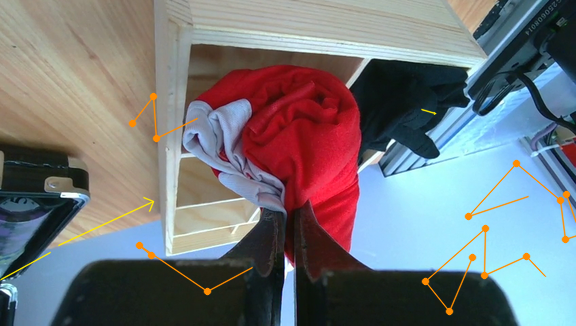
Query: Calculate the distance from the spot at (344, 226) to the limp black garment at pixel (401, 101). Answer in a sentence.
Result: Between the spot at (344, 226) and the limp black garment at pixel (401, 101), the distance is 0.065m.
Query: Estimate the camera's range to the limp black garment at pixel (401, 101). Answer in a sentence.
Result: The camera is separated from the limp black garment at pixel (401, 101) by 0.139m.
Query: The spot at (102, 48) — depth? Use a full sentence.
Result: The distance from the camera to the spot at (102, 48) comes out to 0.144m.
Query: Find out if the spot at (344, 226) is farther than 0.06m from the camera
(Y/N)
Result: Y
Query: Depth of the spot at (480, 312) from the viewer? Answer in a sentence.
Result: Along the camera's viewing axis, the spot at (480, 312) is 0.031m out.
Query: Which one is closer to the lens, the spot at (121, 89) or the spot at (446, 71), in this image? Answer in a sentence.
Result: Between the spot at (121, 89) and the spot at (446, 71), the one more in the foreground is the spot at (446, 71).
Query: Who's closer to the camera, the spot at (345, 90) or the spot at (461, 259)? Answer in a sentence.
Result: Of the two, the spot at (345, 90) and the spot at (461, 259), the one nearest the camera is the spot at (345, 90).
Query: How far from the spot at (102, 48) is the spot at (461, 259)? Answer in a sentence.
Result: Between the spot at (461, 259) and the spot at (102, 48), the distance is 0.502m.
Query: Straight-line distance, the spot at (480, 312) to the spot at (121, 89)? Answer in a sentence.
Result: The spot at (480, 312) and the spot at (121, 89) sit about 0.194m from each other.
